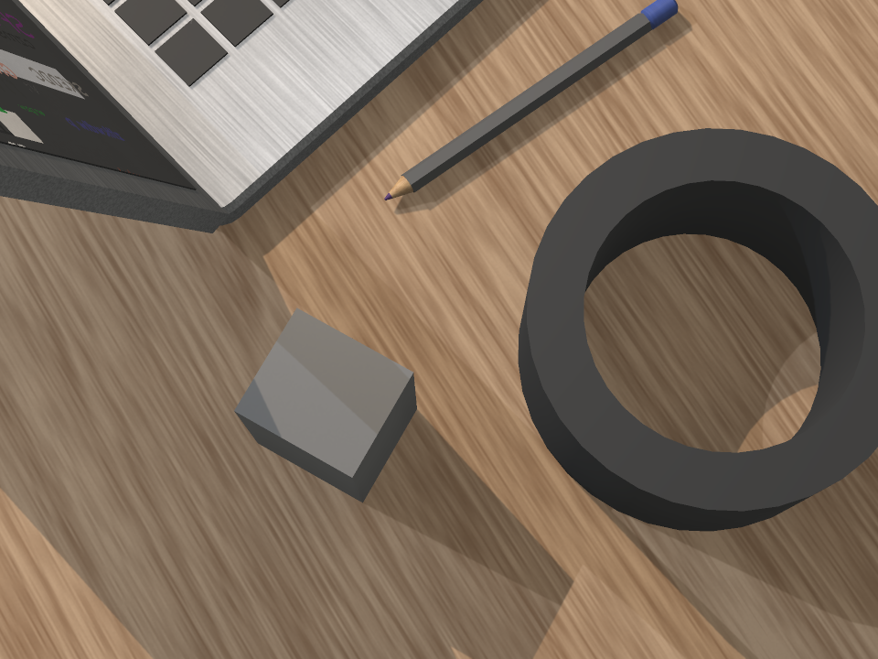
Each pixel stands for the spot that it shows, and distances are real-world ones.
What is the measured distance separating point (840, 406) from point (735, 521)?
0.146 feet

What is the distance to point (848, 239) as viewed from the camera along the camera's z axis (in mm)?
399

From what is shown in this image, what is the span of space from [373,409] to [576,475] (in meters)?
0.072

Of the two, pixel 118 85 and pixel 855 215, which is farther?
pixel 118 85

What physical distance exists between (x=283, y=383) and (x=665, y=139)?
0.126 m

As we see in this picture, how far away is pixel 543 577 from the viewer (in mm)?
425

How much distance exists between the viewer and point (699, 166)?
15.93 inches

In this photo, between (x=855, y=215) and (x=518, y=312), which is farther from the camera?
(x=518, y=312)

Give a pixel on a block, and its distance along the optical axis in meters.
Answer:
(329, 405), 0.386 meters

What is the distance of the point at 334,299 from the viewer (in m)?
0.445

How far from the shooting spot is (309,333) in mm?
391

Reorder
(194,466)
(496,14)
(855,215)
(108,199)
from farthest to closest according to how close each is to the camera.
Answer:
(496,14), (194,466), (855,215), (108,199)

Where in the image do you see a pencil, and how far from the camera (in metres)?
[533,97], 0.454 metres

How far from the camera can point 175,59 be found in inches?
17.73

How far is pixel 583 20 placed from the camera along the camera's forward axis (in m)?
0.468

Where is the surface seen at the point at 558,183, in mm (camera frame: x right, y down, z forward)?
(37, -45, 454)

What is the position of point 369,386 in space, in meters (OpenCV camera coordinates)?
(-0.019, 0.015, 0.387)

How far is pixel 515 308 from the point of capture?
0.444 meters

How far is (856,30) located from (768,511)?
16.9 cm
